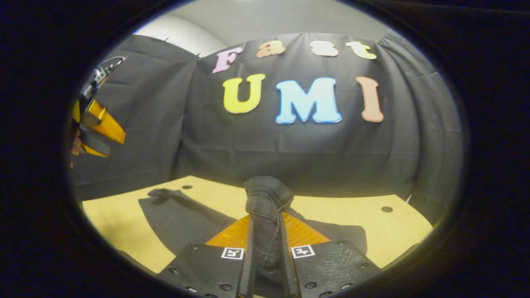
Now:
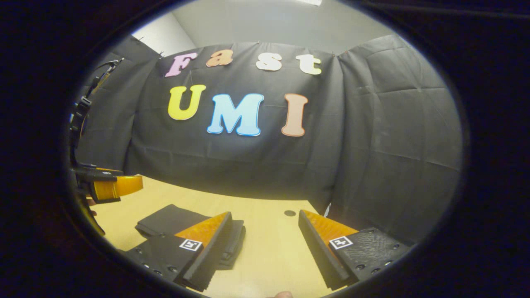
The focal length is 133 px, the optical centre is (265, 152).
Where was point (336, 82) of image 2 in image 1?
[392, 66]
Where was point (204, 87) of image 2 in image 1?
[263, 75]
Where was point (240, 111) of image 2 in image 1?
[313, 97]
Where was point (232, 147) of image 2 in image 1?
[309, 137]
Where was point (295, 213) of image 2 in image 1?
[392, 209]
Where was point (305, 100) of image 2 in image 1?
[375, 83]
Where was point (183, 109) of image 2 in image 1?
[242, 101]
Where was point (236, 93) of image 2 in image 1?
[302, 79]
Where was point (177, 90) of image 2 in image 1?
[231, 83]
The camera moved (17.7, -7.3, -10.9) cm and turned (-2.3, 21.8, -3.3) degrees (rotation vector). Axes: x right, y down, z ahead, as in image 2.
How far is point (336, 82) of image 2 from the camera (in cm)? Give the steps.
Match in image 1: (392, 66)
Lens distortion: too large to triangulate
Estimated depth ~ 74.1 cm
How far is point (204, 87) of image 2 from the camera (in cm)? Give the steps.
Match in image 1: (263, 75)
Lens distortion: too large to triangulate
Estimated depth ~ 76.6 cm
